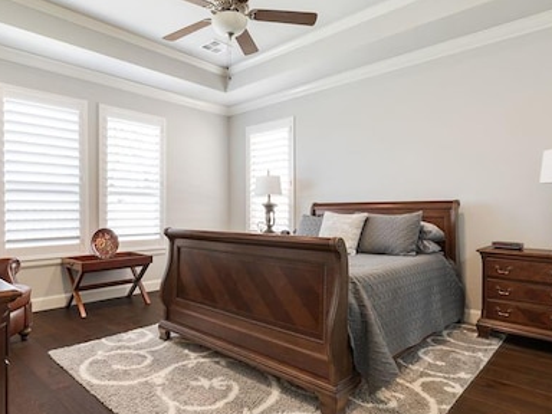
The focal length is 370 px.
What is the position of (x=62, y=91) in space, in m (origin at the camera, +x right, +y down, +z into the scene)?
(-2.43, -1.31, 4.04)

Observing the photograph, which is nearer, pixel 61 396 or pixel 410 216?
pixel 61 396

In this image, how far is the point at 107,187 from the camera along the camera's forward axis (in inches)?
174

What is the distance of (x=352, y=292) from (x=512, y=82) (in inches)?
105

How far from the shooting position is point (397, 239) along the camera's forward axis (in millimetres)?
3529

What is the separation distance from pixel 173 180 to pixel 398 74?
3.15 metres

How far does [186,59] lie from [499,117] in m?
3.50

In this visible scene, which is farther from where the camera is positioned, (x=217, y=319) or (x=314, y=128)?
(x=314, y=128)

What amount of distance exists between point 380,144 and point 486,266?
5.66 feet

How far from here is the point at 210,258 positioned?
273cm

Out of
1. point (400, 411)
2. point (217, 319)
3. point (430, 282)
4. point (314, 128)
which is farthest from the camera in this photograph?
point (314, 128)

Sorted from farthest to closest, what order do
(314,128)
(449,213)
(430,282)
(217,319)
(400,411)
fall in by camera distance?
1. (314,128)
2. (449,213)
3. (430,282)
4. (217,319)
5. (400,411)

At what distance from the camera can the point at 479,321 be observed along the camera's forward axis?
327 centimetres

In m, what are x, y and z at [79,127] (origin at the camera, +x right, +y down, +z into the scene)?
(-2.30, -0.93, 4.16)

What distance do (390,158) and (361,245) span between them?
1.15 metres

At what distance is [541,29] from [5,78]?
5043 mm

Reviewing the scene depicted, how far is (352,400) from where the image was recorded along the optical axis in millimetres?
2188

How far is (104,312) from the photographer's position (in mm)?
3818

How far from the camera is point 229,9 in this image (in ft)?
8.62

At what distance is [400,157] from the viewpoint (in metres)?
4.20

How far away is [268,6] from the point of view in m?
3.62

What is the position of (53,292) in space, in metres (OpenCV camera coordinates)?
(-2.48, 0.95, 3.92)
